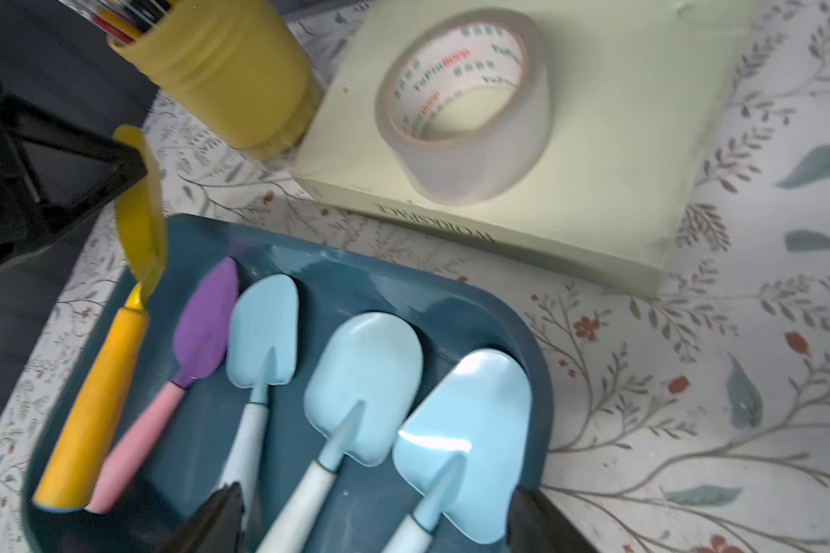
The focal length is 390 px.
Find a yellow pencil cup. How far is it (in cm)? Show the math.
Location: (220, 53)
Opposite edges: (186, 108), (280, 18)
Span in pixels = √((280 − 186)² + (108 − 18)²) = 130 px
Physical span ≈ 9.9 cm
Depth = focal length × physical span ÷ span in pixels = 390 × 9.9 ÷ 130 = 29.7 cm
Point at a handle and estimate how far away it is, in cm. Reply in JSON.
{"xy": [410, 545], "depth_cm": 20.6}
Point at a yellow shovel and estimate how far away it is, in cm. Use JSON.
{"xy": [66, 487], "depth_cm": 18.0}
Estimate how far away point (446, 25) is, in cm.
23.8
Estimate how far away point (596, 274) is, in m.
0.218
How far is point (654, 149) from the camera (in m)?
0.198
